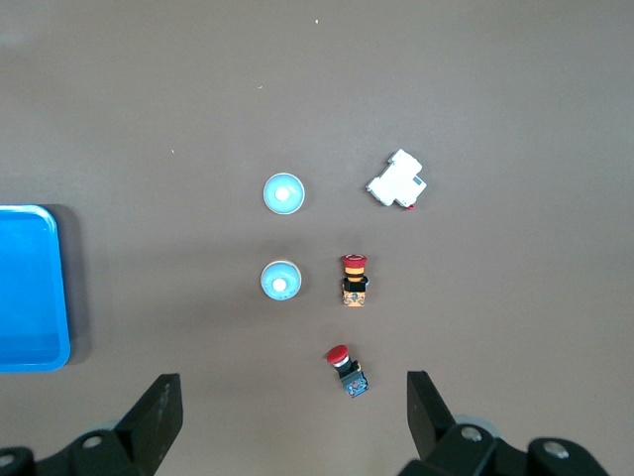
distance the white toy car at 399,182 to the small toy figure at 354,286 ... 17.0 centimeters
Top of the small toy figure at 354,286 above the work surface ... 2.9 centimeters
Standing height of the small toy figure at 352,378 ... 3.2 centimeters
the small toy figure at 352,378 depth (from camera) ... 60.8 centimeters
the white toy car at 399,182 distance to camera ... 56.5 centimeters
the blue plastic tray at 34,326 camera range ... 62.3 centimeters
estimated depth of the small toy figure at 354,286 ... 59.1 centimeters
